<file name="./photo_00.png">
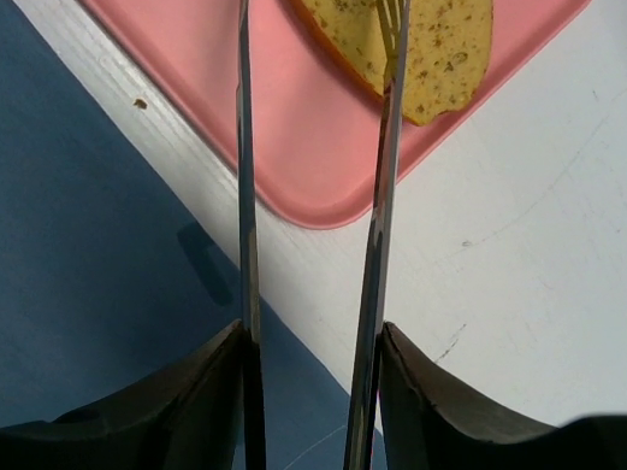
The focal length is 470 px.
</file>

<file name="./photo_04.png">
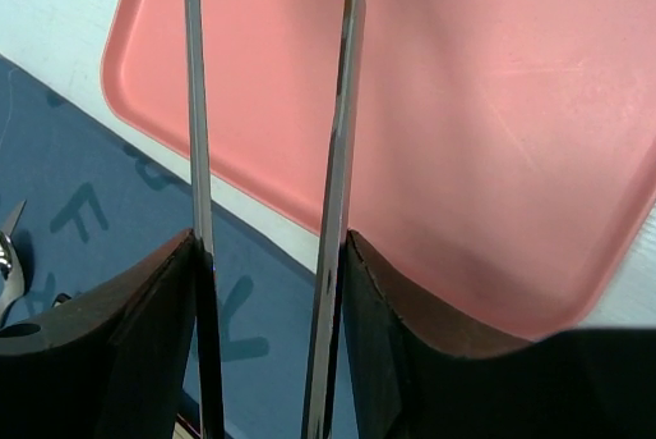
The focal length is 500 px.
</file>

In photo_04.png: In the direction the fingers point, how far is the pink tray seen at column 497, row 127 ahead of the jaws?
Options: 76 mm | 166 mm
76 mm

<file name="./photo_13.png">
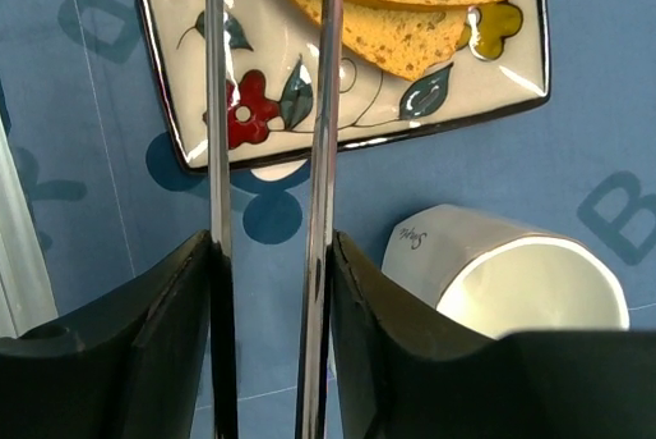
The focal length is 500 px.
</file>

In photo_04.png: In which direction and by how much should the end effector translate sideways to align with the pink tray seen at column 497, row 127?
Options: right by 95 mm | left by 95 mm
right by 95 mm

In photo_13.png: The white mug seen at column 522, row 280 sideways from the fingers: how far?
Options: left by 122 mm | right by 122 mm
right by 122 mm

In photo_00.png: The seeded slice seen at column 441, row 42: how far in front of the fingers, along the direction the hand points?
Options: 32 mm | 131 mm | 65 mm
131 mm

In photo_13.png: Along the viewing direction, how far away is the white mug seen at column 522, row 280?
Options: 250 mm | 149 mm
250 mm

